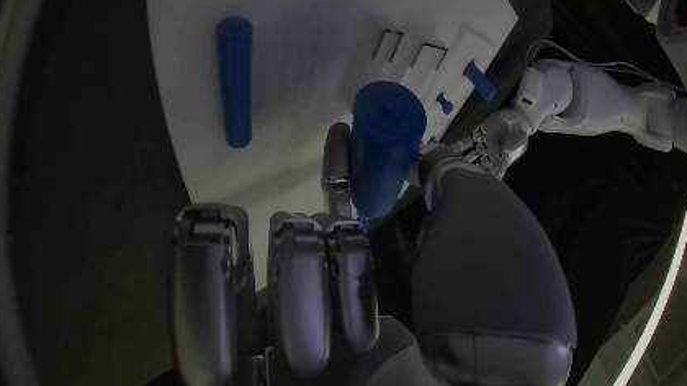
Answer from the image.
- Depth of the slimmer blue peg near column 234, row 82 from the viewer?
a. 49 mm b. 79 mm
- b
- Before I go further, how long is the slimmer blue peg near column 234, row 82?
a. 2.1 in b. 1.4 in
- a
